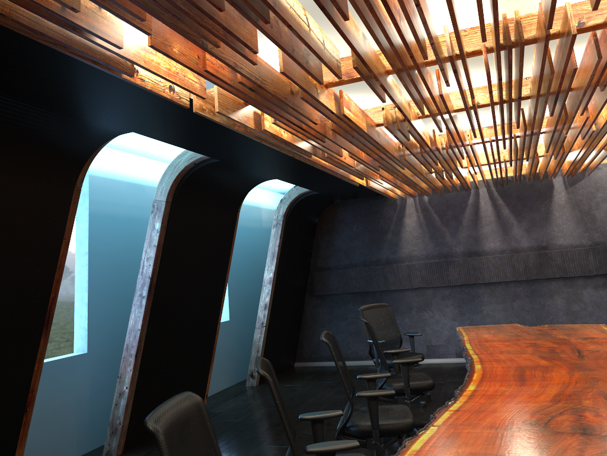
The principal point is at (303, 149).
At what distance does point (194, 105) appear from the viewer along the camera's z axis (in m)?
3.77

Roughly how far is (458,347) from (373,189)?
3308 millimetres

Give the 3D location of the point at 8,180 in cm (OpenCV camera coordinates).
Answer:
(-229, 24, 403)

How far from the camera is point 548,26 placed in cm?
284

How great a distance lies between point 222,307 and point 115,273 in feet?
5.11

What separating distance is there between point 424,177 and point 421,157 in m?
1.14

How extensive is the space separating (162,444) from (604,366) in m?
3.58

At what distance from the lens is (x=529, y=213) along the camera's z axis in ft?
29.6

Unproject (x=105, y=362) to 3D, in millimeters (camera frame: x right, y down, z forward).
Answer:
(-2371, 2546, 6236)

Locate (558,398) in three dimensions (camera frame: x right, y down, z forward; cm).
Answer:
(160, 156, 327)

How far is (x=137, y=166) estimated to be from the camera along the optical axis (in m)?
7.39

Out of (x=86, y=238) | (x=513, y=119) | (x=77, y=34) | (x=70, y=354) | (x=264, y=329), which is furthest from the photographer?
(x=264, y=329)

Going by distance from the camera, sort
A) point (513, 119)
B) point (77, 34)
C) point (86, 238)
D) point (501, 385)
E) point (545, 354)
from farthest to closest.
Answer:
point (513, 119)
point (86, 238)
point (545, 354)
point (501, 385)
point (77, 34)

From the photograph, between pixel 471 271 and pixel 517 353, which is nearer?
pixel 517 353

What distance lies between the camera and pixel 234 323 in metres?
9.16

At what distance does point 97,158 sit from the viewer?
6671 millimetres

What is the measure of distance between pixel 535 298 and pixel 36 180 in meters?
7.89

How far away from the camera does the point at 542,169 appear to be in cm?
827

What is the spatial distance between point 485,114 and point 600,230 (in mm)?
3478

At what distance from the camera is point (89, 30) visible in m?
2.45

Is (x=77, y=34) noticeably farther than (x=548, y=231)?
No

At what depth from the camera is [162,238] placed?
5899 mm

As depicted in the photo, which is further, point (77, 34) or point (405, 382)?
point (405, 382)
